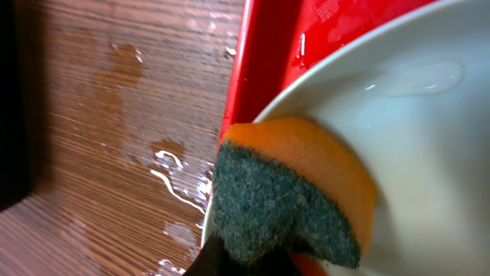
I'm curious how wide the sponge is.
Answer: About 42 mm.
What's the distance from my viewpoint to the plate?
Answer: About 81 mm.
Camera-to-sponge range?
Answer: About 72 mm.
